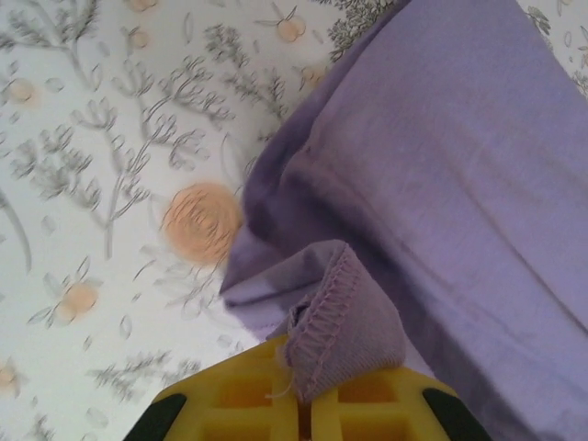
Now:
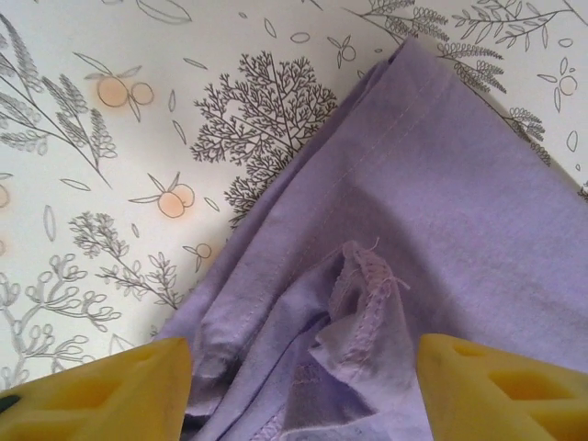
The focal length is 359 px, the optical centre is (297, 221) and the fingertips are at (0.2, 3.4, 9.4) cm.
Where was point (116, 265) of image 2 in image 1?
[237, 73]
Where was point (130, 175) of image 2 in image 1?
[259, 1]
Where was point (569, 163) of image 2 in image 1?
[565, 55]
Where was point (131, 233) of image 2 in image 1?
[253, 48]
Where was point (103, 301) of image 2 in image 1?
[222, 102]
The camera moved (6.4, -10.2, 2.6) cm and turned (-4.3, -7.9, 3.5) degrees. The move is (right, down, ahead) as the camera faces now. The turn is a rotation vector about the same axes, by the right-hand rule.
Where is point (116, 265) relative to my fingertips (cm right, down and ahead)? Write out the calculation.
Match in image 1: (237, 73)
Lens distortion: small
Corrected for the turn = (237, 73) rotated by (4.3, 7.9, -3.5) degrees = (276, 46)
Parallax in y = 46 - 265 = -219 px
Pixels from centre = 46 - 221 = -175 px
Depth = (focal length * move down - pixels from centre * move ahead) / parallax = (359 * (-10.2) - (-175) * 2.6) / (-219) = (-3661.8 - (-455)) / (-219) = -3206.8 / (-219) = 14.6 cm
Right of the camera = (x - centre x) * depth / focal length = (116 - 297) * 14.6 / 359 = -7.4 cm
Down from the camera = (y - centre y) * depth / focal length = (265 - 221) * 14.6 / 359 = 1.8 cm
From the fingertips = (right, down, depth) - fingertips = (-7.4, 1.8, 14.6) - (0.2, 3.4, 9.4) = (-7.6, -1.6, 5.2) cm
Between the fingers? no
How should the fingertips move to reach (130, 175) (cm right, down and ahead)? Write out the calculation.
Match in image 1: (259, 1)
Lens distortion: small
Corrected for the turn = (259, 1) rotated by (4.3, 7.9, -3.5) degrees = (293, -35)
Parallax in y = -35 - 175 = -210 px
Pixels from centre = -35 - 221 = -256 px
Depth = (focal length * move down - pixels from centre * move ahead) / parallax = (359 * (-10.2) - (-256) * 2.6) / (-210) = (-3661.8 - (-665.6)) / (-210) = -2996.2 / (-210) = 14.3 cm
Right of the camera = (x - centre x) * depth / focal length = (130 - 297) * 14.3 / 359 = -6.7 cm
Down from the camera = (y - centre y) * depth / focal length = (175 - 221) * 14.3 / 359 = -1.8 cm
From the fingertips = (right, down, depth) - fingertips = (-6.7, -1.8, 14.3) - (0.2, 3.4, 9.4) = (-6.9, -5.2, 4.9) cm
Between the fingers? no
